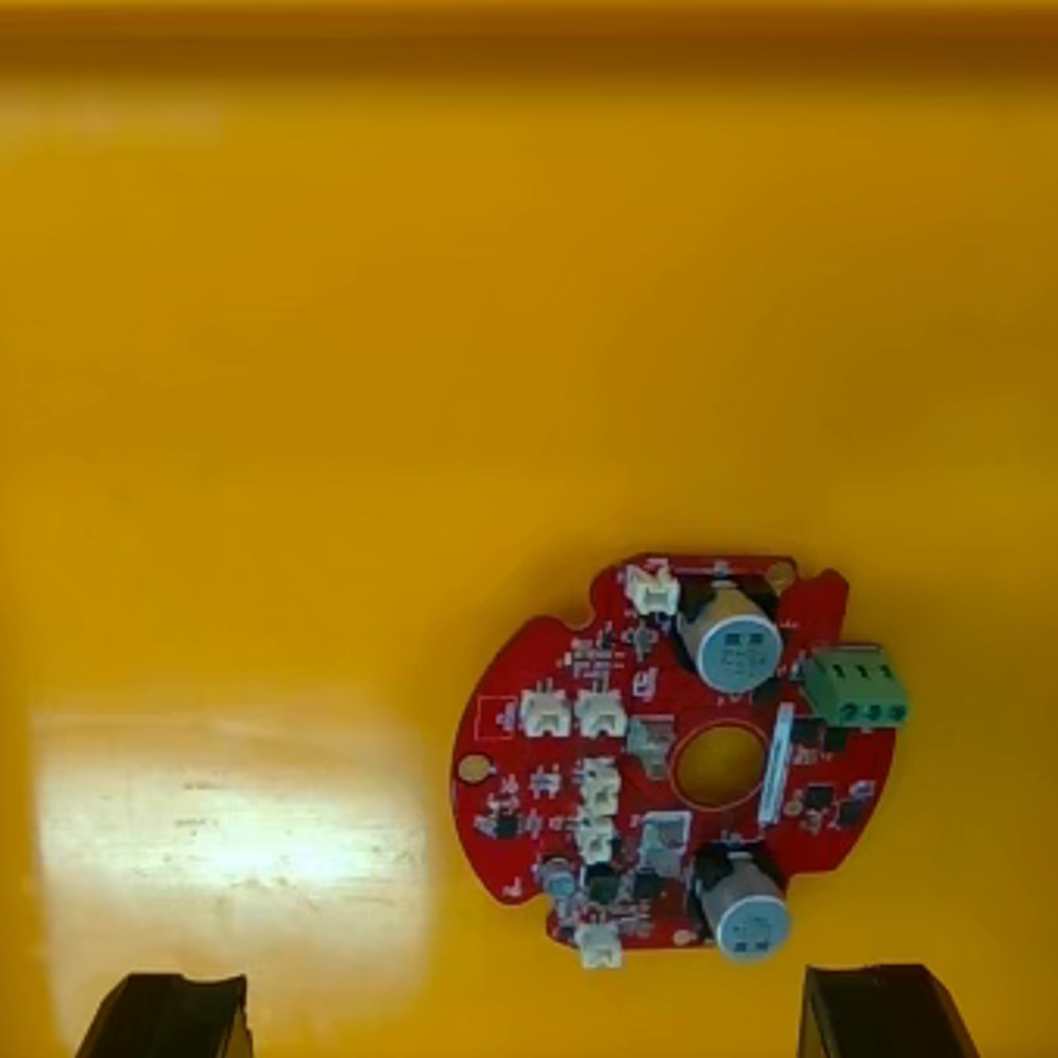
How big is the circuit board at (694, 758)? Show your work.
True size ≈ 9.0 cm
Edges: (454, 758), (891, 758)
Apparent size = 891 - 454 = 437 px
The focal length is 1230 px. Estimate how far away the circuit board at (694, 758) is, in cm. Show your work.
Distance = focal length * true size / apparent size = 1230 * 9.0 / 437 = 25.3 cm
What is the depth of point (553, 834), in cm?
24.1
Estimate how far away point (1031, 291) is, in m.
0.223
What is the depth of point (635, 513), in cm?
23.6
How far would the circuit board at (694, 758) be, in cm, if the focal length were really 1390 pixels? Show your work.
Distance = focal length * true size / apparent size = 1390 * 9.0 / 437 = 28.6 cm
